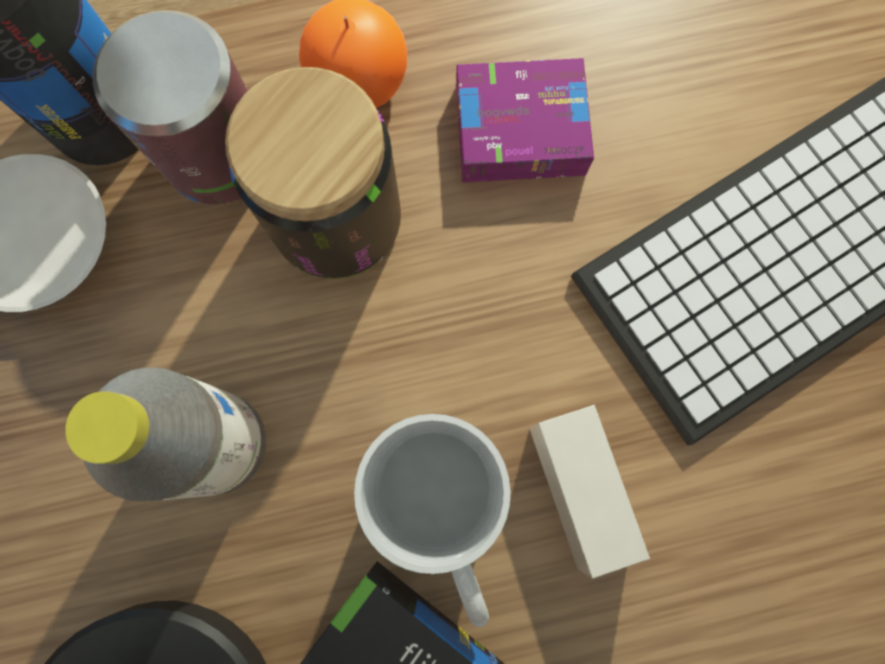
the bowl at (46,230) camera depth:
48.6 cm
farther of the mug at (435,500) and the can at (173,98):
The mug
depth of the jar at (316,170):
37.1 cm
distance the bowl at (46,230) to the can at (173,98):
16.4 cm
